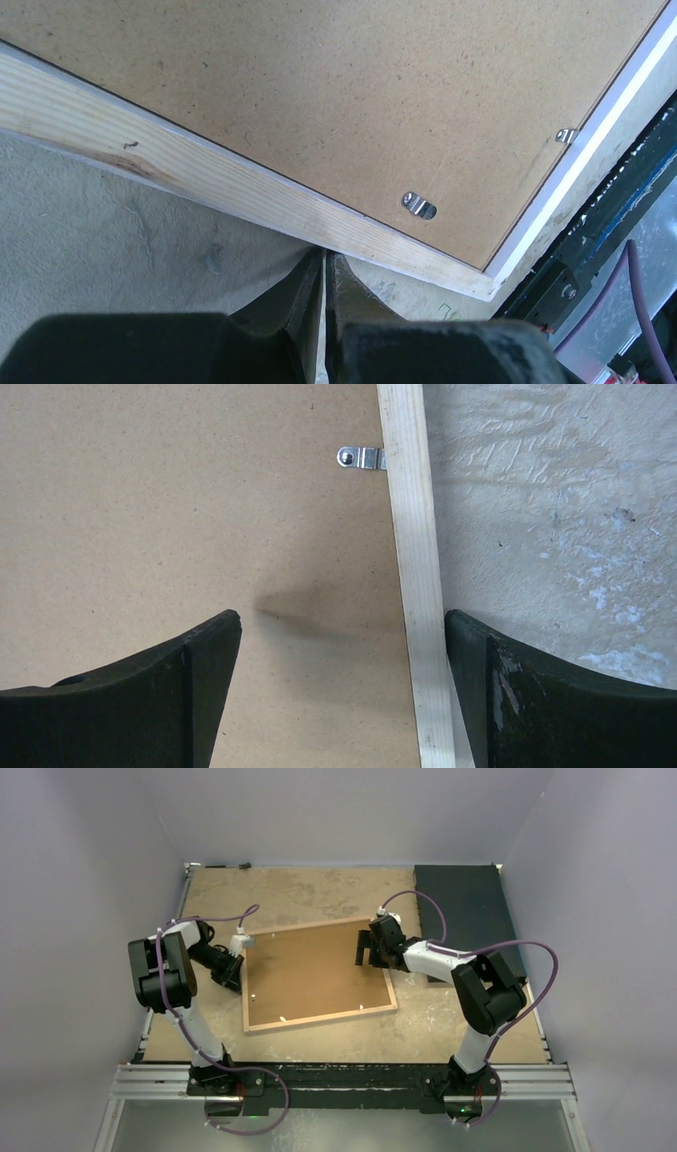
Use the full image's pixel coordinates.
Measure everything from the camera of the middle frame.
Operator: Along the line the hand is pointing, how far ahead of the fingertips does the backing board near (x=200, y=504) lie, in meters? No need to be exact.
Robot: 0.05 m forward.
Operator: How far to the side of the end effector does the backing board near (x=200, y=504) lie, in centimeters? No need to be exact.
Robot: Around 7 cm to the left.
